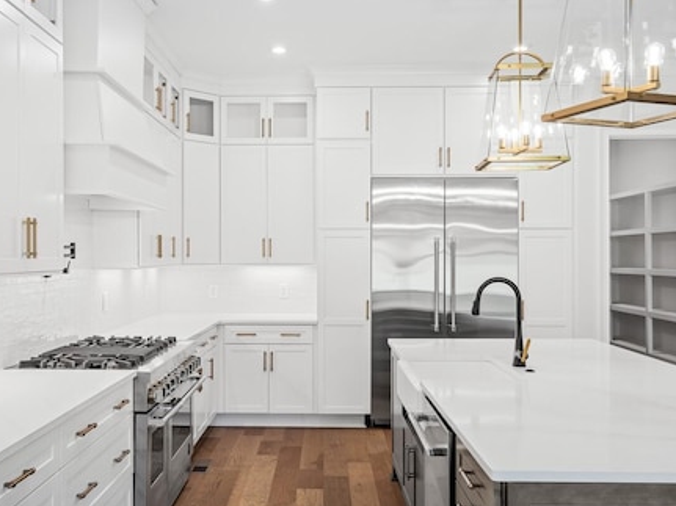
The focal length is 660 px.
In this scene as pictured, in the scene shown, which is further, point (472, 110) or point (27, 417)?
point (472, 110)

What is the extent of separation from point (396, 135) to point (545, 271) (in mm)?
1615

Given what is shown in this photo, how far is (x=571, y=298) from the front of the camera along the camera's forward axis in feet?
17.8

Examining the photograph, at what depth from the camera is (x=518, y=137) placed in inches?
130

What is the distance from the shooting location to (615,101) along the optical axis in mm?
1959

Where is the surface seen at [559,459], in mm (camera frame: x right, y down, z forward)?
(557, 523, 1709)

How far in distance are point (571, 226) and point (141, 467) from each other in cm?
384

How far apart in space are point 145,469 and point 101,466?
50 centimetres

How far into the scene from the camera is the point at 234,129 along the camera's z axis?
5.74 metres

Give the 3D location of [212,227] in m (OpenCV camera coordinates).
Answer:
(-1.06, -0.21, 5.58)

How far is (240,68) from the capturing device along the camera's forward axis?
5316mm

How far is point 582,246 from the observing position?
5.42 metres

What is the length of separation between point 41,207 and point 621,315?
17.2ft

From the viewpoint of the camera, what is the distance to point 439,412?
235 cm

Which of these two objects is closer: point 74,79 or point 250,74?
point 74,79

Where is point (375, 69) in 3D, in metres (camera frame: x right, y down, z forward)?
(0.30, -1.46, 5.30)

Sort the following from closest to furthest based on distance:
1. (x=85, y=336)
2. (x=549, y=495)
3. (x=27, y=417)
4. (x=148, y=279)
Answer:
(x=549, y=495) < (x=27, y=417) < (x=85, y=336) < (x=148, y=279)

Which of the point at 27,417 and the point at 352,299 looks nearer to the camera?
the point at 27,417

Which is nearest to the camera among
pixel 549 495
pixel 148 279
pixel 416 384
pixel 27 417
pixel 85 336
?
pixel 549 495

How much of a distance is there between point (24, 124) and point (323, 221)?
119 inches

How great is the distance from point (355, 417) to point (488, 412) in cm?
344

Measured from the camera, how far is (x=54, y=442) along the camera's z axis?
2.12 metres

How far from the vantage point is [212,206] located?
5.58 m
